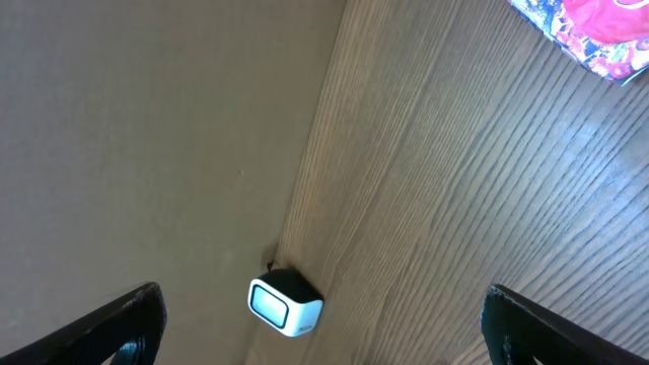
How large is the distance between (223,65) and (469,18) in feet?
0.946

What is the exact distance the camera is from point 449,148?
386 millimetres

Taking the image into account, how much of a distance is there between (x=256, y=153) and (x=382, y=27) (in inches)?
10.25

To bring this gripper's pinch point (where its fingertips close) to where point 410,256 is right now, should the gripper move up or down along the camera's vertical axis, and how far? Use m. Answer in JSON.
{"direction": "down", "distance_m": 0.068}

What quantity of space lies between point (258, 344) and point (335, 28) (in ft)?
2.519

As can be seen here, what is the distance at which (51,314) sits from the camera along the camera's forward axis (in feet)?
1.499

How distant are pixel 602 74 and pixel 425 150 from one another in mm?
191

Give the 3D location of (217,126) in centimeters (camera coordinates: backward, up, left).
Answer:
(-45.4, 7.6, 14.4)

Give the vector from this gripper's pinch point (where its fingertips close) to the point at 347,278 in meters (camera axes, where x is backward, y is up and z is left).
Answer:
(-0.459, -0.129, -0.044)

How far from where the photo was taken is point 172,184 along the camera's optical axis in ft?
1.515

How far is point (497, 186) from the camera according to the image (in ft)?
1.156

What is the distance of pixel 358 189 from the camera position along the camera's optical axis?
503 mm

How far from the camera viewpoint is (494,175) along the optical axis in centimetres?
35.4

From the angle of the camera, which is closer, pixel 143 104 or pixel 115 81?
pixel 115 81

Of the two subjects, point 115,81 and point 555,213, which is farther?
point 115,81

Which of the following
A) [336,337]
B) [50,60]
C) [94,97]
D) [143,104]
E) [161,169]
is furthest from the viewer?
[336,337]

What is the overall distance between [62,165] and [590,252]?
21.45 inches

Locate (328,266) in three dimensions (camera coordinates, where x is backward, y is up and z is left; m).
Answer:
(-0.586, -0.151, -0.012)

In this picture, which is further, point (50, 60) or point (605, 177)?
point (50, 60)

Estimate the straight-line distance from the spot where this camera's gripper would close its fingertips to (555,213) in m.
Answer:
0.317

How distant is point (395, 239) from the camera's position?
0.465 meters

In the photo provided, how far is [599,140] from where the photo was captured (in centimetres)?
28.4

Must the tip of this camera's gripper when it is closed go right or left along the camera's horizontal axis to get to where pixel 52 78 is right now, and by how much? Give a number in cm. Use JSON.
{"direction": "left", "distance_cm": 25.9}

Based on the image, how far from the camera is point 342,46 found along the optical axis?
0.484 metres

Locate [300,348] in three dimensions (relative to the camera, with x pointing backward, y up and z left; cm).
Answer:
(-69.6, -35.5, 4.4)

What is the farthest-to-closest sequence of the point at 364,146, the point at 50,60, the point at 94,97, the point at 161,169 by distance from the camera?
1. the point at 364,146
2. the point at 161,169
3. the point at 94,97
4. the point at 50,60

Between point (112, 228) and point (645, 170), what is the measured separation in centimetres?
57.9
